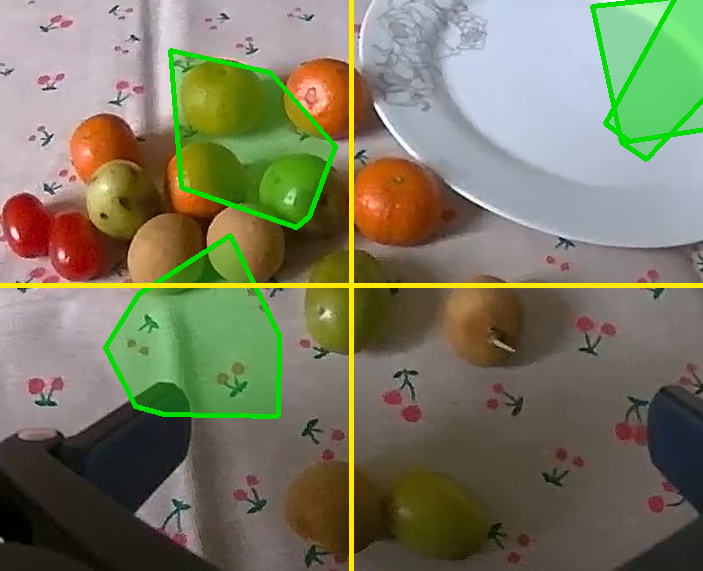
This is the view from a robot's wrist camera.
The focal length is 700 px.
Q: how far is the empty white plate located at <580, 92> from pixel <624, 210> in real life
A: 2.9 in.
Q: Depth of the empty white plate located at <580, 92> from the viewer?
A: 11.9 in.
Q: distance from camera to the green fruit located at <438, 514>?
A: 7.5 in.
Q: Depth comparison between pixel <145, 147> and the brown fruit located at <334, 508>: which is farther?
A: Pixel <145, 147>.
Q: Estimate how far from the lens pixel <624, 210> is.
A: 10.2 in.
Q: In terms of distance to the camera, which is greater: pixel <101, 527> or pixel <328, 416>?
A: Pixel <328, 416>.
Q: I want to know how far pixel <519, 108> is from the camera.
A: 11.6 in.
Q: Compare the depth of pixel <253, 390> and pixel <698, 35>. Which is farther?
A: Pixel <698, 35>.
